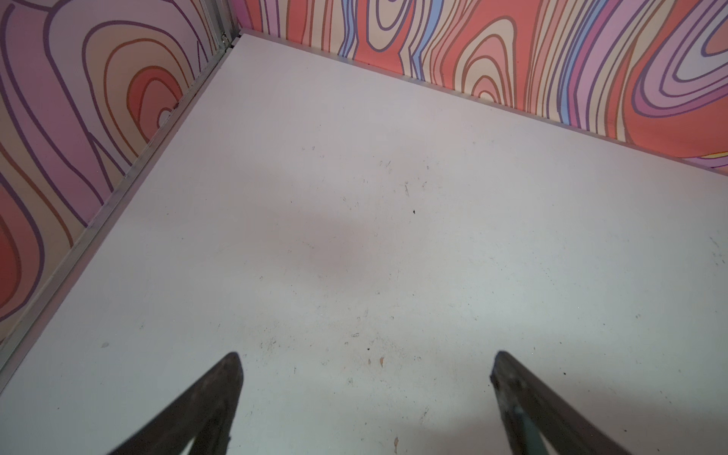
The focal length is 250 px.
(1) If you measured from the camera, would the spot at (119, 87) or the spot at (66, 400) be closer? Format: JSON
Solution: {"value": "spot at (66, 400)"}
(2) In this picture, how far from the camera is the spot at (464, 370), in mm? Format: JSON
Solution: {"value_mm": 265}
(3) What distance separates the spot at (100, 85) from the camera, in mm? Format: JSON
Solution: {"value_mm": 289}
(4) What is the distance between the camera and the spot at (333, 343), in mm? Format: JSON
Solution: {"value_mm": 256}
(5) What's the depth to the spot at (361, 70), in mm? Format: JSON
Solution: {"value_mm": 436}
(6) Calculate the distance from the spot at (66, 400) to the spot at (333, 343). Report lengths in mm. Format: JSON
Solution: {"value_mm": 219}
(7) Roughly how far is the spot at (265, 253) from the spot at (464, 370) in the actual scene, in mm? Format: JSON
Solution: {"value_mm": 241}
